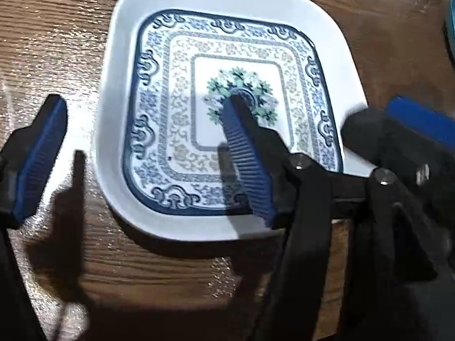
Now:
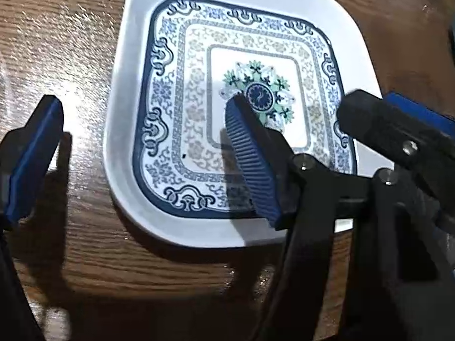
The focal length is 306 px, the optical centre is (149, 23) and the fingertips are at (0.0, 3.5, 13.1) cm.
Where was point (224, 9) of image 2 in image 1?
[207, 20]
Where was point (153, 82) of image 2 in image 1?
[140, 92]
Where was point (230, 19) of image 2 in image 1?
[214, 29]
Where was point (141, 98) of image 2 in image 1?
[129, 107]
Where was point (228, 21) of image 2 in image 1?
[211, 31]
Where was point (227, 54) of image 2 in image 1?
[210, 62]
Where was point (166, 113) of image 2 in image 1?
[152, 120]
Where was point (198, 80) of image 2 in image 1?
[182, 87]
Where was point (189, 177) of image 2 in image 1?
[174, 178]
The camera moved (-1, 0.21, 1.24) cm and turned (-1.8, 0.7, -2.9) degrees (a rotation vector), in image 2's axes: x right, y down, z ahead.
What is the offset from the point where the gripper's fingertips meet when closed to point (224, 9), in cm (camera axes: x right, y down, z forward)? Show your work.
In image 1: (207, 20)
Lens distortion: small
Corrected for the turn = (207, 20) rotated by (1.8, -0.7, 2.9) degrees = (203, 13)
Parallax in x = 203 − 224 = -21 px
Pixels from centre = 203 − 149 = 54 px
Depth = (focal length × move right − pixels from centre × move ahead) ÷ parallax = (306 × (-1) − 54 × 1.24) ÷ (-21) = (-306 − 66.96) ÷ (-21) = -372.96 ÷ (-21) = 17.8 cm
Right of the camera = (x − centre x) × depth ÷ focal length = (224 − 149) × 17.8 ÷ 306 = 4.4 cm
Down from the camera = (y − centre y) × depth ÷ focal length = (9 − 23) × 17.8 ÷ 306 = -0.8 cm
Offset = (right, down, depth) − fingertips = (4.4, -0.8, 17.8) − (0.0, 3.5, 13.1) = (4.4, -4.3, 4.7) cm
Between the fingers? no
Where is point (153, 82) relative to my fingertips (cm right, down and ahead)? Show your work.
In image 1: (140, 92)
Lens distortion: small
Corrected for the turn = (140, 92) rotated by (1.8, -0.7, 2.9) degrees = (133, 81)
Parallax in x = 133 − 153 = -20 px
Pixels from centre = 133 − 149 = -16 px
Depth = (focal length × move right − pixels from centre × move ahead) ÷ parallax = (306 × (-1) − (-16) × 1.24) ÷ (-20) = (-306 − (-19.84)) ÷ (-20) = -286.16 ÷ (-20) = 14.3 cm
Right of the camera = (x − centre x) × depth ÷ focal length = (153 − 149) × 14.3 ÷ 306 = 0.2 cm
Down from the camera = (y − centre y) × depth ÷ focal length = (82 − 23) × 14.3 ÷ 306 = 2.8 cm
Offset = (right, down, depth) − fingertips = (0.2, 2.8, 14.3) − (0.0, 3.5, 13.1) = (0.2, -0.7, 1.2) cm
Between the fingers? maybe
